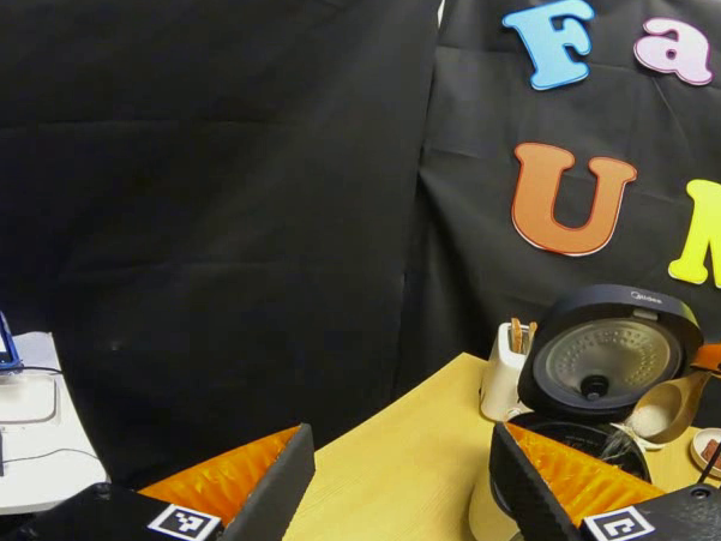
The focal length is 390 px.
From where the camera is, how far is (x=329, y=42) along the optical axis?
73.7 cm

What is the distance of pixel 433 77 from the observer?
0.95 m

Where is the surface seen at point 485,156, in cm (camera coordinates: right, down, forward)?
(32.4, -34.7, 93.6)

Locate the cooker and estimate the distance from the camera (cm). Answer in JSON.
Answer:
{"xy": [610, 362], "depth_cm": 39.2}

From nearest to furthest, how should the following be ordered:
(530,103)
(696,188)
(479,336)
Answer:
1. (696,188)
2. (530,103)
3. (479,336)

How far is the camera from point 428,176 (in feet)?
3.29

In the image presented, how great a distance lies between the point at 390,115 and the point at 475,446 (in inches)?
34.34

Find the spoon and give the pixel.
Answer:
(658,412)

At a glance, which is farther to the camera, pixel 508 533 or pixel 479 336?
pixel 479 336

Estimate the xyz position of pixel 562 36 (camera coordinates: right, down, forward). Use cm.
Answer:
(52.2, -74.2, 75.6)

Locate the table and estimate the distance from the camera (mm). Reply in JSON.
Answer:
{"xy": [384, 516], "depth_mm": 415}

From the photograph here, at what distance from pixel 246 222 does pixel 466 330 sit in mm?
679

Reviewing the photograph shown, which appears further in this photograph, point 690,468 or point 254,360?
point 254,360

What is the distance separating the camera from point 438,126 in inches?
38.31

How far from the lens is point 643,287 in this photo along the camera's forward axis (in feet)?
2.44

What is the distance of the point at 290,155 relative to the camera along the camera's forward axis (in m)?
0.79

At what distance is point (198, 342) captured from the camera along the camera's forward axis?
77.6 centimetres

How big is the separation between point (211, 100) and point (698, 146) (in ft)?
3.63

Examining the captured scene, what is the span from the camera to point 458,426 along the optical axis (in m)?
0.63

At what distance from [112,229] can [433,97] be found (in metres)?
0.89

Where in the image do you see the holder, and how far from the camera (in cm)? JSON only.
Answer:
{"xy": [506, 382], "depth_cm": 63.7}
